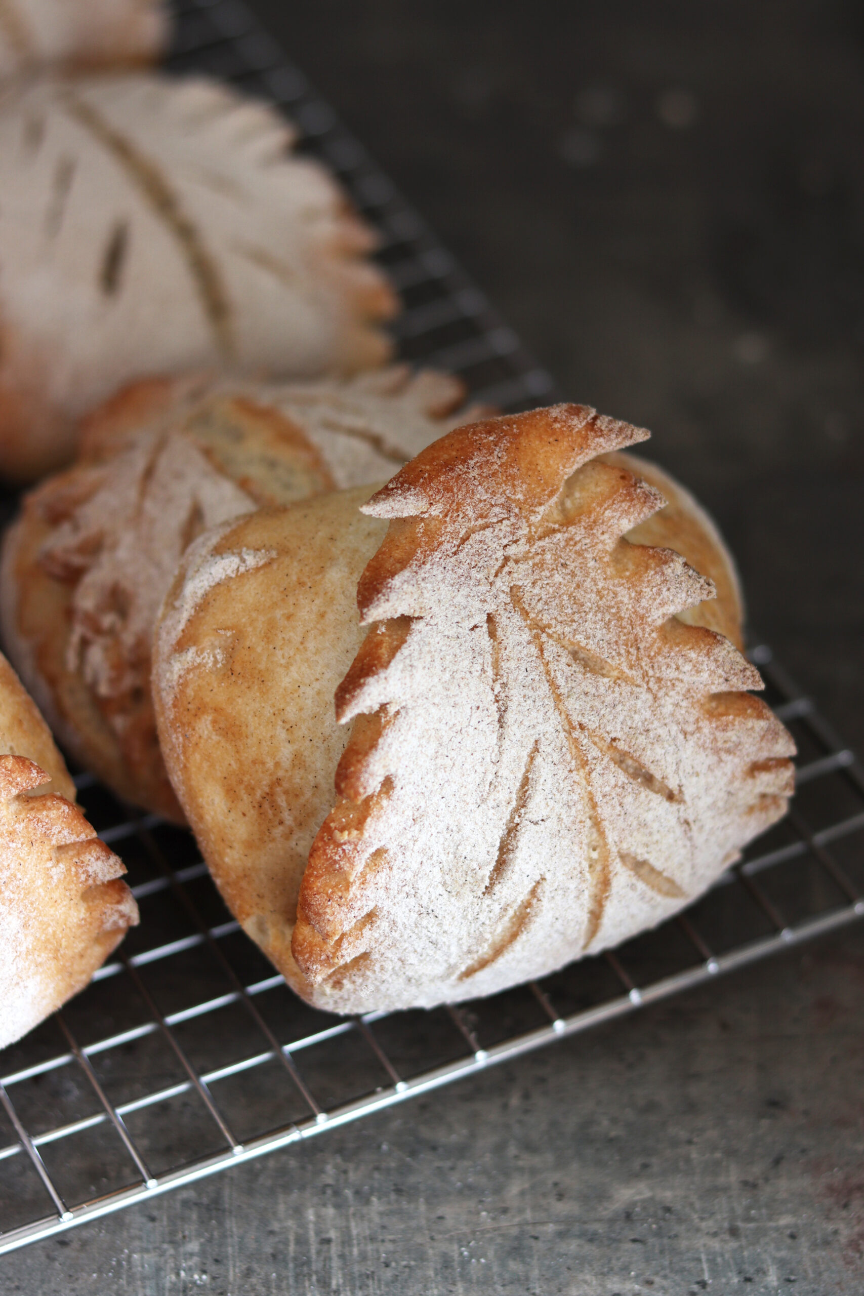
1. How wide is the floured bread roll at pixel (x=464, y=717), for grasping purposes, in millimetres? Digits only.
100
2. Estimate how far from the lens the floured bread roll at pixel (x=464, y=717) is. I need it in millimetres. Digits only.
362
